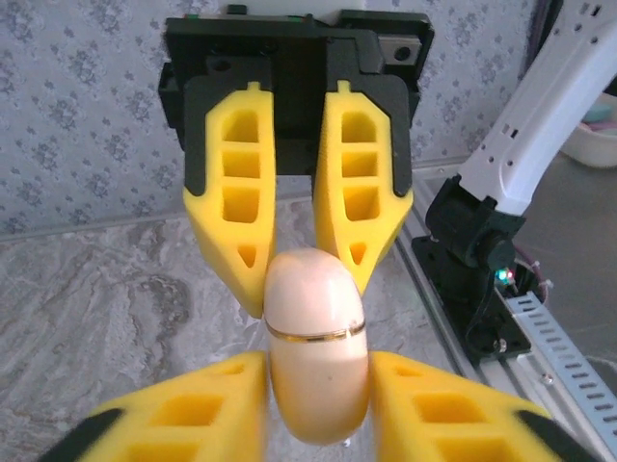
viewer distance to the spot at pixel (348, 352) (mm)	78
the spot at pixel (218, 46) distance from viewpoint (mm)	124
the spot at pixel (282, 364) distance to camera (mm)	79
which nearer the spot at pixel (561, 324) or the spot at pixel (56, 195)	spot at pixel (561, 324)
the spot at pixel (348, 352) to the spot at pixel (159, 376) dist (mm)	392
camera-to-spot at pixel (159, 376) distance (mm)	407
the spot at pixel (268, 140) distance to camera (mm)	115
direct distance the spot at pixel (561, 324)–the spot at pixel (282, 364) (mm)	465
